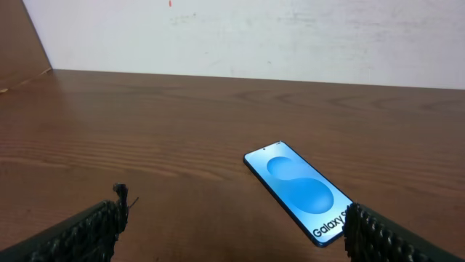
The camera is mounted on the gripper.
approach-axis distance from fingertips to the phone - 145 millimeters
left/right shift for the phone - 91 millimeters right
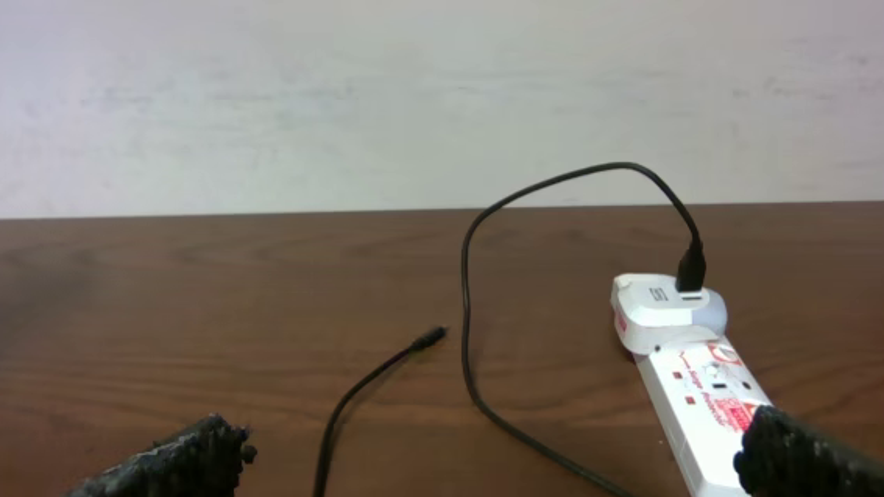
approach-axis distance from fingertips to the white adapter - 177 millimeters
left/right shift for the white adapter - 137 millimeters right
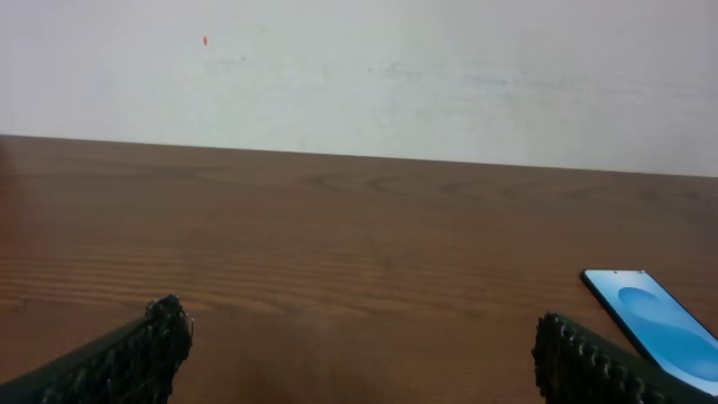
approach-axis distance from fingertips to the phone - 160 millimeters
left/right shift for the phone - 268 millimeters right
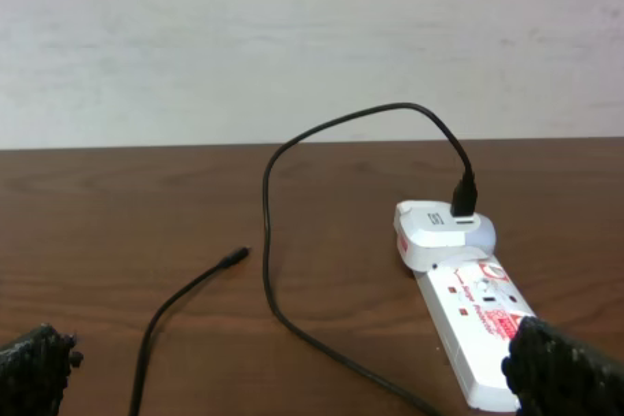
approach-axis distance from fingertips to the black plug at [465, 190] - 237 millimeters
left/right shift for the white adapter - 138 millimeters right
